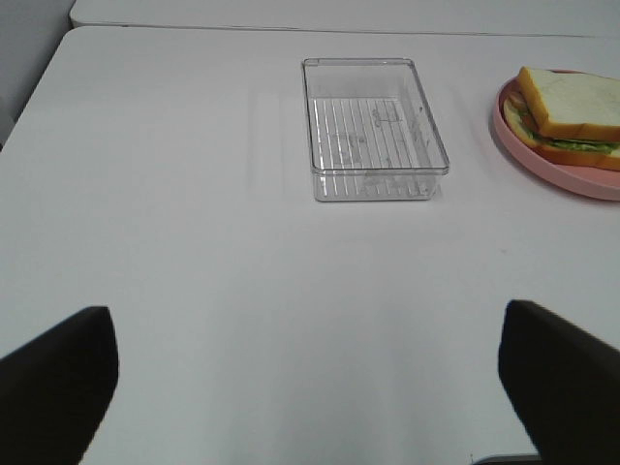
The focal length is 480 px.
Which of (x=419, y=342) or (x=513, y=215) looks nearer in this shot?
(x=419, y=342)

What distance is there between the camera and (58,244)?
1.409ft

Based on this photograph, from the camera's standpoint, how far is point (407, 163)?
0.52 m

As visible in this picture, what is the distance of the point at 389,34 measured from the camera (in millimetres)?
705

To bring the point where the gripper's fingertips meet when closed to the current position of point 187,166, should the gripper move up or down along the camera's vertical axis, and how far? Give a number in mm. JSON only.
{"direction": "up", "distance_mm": 79}

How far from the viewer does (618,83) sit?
1.792 feet

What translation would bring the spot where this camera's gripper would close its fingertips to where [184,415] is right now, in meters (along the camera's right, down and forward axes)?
(-0.087, 0.111, 0.218)

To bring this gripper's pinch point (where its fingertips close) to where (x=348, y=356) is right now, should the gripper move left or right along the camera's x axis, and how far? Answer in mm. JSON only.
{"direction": "right", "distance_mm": 31}

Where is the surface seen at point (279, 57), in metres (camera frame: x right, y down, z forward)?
(-0.039, -0.208, 0.650)

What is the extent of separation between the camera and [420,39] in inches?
27.58

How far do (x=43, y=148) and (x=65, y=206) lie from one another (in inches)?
3.69

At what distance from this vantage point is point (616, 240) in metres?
0.47

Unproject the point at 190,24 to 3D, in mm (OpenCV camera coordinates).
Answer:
(-169, -268, 691)

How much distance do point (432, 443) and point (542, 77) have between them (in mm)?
418

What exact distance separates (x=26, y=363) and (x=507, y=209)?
1.548ft

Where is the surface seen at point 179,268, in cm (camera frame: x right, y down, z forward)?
(-11.2, 5.0, 41.8)

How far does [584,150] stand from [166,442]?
18.91 inches

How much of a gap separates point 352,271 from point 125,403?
20.6cm

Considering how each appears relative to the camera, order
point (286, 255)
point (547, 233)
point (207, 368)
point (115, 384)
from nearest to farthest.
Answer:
1. point (115, 384)
2. point (207, 368)
3. point (286, 255)
4. point (547, 233)

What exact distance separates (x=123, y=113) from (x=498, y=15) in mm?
583

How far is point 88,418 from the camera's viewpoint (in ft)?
0.35

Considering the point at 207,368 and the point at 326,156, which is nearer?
the point at 207,368

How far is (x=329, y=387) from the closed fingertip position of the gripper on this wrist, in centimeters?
25.6

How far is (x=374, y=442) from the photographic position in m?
0.33

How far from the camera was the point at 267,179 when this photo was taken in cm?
49.7

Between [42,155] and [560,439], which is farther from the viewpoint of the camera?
[42,155]

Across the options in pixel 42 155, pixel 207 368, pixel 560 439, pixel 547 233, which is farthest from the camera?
pixel 42 155
